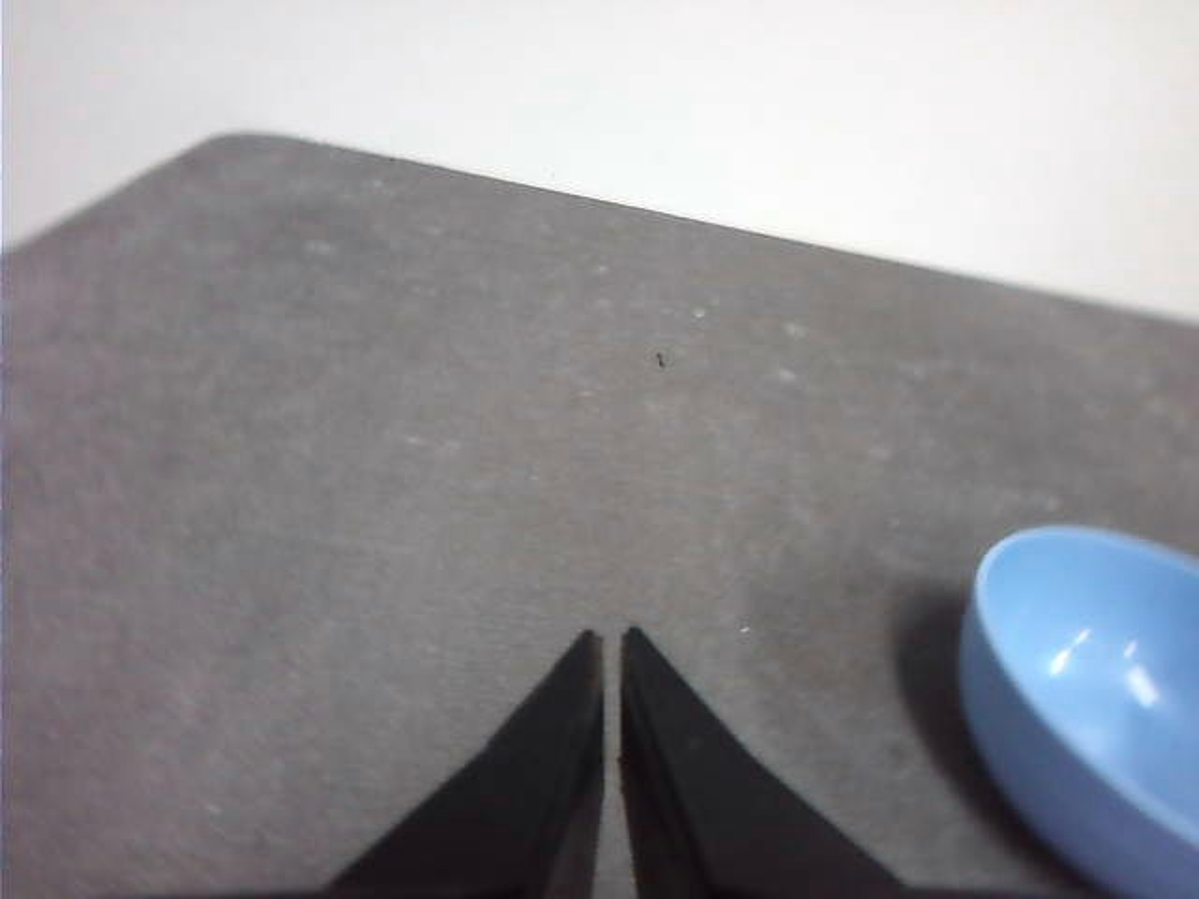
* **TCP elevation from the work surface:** 11.8 cm
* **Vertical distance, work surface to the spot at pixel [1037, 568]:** 4.2 cm
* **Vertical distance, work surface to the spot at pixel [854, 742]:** 0.0 cm
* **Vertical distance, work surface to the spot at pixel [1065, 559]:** 4.5 cm
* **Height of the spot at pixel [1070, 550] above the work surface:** 4.8 cm
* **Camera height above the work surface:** 20.8 cm
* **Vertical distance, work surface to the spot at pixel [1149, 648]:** 2.3 cm
